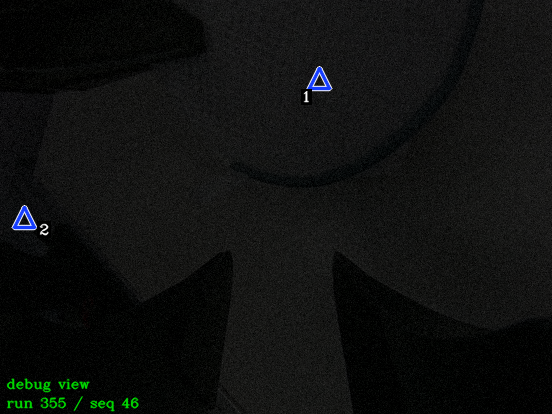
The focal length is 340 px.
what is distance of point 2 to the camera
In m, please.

0.563 metres

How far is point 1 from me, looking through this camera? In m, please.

0.143 metres

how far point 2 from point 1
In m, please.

0.618 metres

